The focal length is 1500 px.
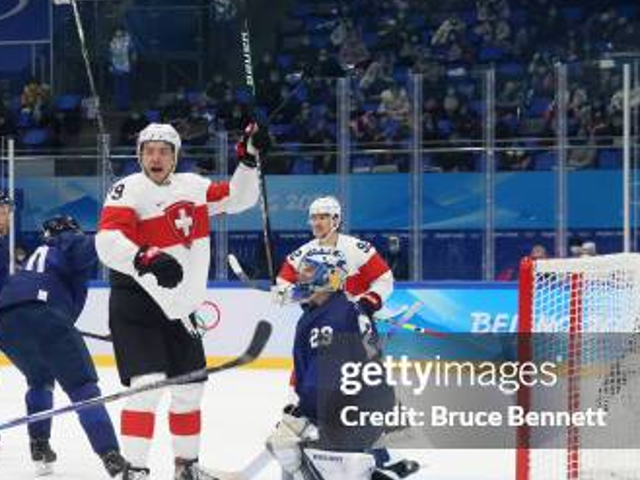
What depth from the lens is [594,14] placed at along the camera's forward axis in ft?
51.4

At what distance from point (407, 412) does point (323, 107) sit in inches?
227

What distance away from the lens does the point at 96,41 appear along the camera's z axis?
1481 cm

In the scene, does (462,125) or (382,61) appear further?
(382,61)

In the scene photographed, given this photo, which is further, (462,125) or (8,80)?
(8,80)

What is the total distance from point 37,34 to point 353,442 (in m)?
14.6

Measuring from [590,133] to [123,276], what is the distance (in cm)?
568

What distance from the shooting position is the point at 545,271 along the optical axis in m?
5.16

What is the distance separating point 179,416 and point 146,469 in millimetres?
274

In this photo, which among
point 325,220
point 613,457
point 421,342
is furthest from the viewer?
point 421,342

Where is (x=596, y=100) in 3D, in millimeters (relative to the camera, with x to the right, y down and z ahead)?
(1887, -959, 10475)

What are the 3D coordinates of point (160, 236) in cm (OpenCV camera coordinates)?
(-59, -1, 551)

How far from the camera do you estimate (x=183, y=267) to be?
5.56 m

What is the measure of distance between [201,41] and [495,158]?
15.5 feet

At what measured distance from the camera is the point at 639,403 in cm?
536

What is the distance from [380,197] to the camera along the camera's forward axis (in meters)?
10.8

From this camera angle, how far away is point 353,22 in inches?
660

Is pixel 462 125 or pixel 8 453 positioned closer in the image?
pixel 8 453

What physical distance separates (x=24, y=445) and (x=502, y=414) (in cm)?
242

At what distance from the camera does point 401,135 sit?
10.8 meters

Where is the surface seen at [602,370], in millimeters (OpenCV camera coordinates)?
(987, 458, 5355)

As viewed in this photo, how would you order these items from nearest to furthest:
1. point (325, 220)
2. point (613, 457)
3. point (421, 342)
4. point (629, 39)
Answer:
point (613, 457) → point (325, 220) → point (421, 342) → point (629, 39)

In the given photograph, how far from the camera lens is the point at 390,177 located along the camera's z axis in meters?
10.8
